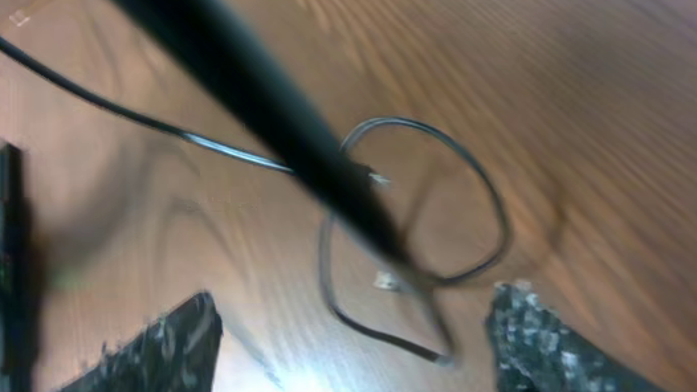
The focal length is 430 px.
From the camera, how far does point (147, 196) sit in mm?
418

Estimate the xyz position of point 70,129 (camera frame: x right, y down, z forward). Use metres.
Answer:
(-0.342, -0.083, 0.520)

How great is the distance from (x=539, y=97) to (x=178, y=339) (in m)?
0.32

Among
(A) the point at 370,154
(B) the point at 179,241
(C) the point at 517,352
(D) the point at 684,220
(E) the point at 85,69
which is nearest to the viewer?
(C) the point at 517,352

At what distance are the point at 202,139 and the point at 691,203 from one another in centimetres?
39.5

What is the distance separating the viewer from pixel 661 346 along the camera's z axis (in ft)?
0.77

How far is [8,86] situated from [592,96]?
76.2 cm

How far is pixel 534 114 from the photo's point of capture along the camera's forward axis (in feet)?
1.05

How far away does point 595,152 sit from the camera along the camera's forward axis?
0.29 meters

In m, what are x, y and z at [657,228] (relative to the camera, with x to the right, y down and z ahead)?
(0.186, 0.019, 0.259)

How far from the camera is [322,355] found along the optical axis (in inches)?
11.50

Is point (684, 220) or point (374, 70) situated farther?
point (374, 70)

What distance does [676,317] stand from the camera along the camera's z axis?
23.7 centimetres

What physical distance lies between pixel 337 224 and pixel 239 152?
132 mm

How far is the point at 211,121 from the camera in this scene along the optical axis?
437 millimetres

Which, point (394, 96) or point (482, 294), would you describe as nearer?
point (482, 294)

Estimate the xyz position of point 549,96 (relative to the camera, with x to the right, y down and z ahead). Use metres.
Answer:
(0.152, -0.076, 0.323)

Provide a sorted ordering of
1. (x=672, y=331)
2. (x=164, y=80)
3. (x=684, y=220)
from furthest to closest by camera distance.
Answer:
(x=164, y=80) → (x=684, y=220) → (x=672, y=331)

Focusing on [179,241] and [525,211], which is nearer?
[525,211]

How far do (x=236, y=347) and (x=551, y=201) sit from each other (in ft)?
0.80

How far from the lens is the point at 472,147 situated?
324mm

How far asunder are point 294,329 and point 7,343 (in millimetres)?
260

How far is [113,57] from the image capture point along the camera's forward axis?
56.3cm
